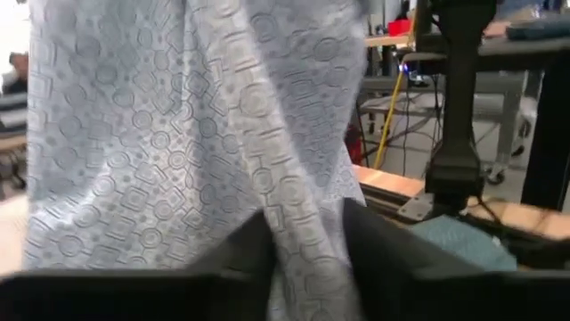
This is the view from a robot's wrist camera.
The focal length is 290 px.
Can you tell if the spot at pixel x=52, y=196 is closer to the camera than the spot at pixel x=484, y=247? (Y/N)
=> Y.
Work out which of the spot at pixel x=72, y=220 and the spot at pixel x=378, y=240 is closer to the camera.
=> The spot at pixel x=378, y=240.
How far is the spot at pixel x=139, y=130 from where the picture was taken?
=> Roughly 13.6 cm.
Depth comparison between the spot at pixel x=121, y=293 and the spot at pixel x=456, y=68: which is farther?
=> The spot at pixel x=456, y=68.
Next, the distance between the spot at pixel x=121, y=293 and the spot at pixel x=139, y=130.
=> Roughly 11.8 cm.
